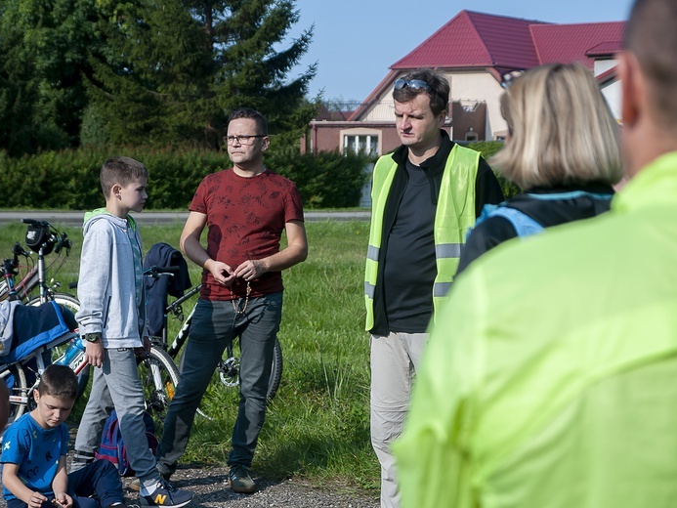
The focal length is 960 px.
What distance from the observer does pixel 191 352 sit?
5509 mm

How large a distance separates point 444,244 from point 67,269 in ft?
35.7

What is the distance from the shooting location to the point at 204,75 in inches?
1831

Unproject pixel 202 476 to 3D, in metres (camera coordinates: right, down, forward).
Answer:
(-0.82, 1.33, 5.75)

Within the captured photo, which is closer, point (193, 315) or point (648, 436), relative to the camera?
point (648, 436)

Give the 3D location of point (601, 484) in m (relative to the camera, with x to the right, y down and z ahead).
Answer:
(0.29, 0.26, 1.06)

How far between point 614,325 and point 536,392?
0.37ft

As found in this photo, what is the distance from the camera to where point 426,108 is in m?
4.54

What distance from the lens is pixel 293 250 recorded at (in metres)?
5.53

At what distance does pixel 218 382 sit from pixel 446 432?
20.7 feet

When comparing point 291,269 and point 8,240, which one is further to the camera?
point 8,240

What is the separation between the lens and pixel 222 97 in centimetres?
4460

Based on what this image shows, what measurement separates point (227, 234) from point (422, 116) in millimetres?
1502

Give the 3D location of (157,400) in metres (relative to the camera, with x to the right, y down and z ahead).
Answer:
(-1.25, 1.01, 6.60)

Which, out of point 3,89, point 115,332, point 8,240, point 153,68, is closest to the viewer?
point 115,332

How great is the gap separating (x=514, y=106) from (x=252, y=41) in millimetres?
44157

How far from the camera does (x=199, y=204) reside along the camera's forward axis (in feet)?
18.5

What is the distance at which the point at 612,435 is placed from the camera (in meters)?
1.05

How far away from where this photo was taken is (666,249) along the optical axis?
1.06 m

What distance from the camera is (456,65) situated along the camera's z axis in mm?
57864

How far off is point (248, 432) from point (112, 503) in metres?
0.99

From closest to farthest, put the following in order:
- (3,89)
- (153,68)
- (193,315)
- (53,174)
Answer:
(193,315) < (53,174) < (3,89) < (153,68)

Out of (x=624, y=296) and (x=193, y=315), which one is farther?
(x=193, y=315)
